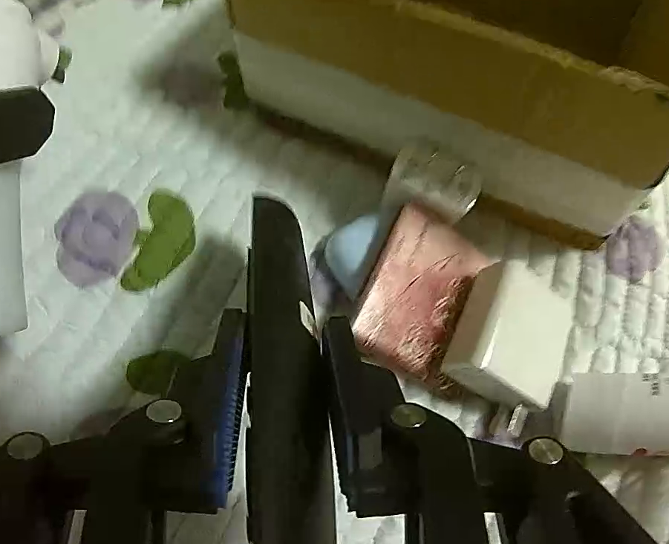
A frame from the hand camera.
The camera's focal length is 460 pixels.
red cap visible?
No
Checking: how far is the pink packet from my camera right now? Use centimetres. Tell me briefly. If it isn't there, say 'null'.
I'd estimate 19.1 cm.
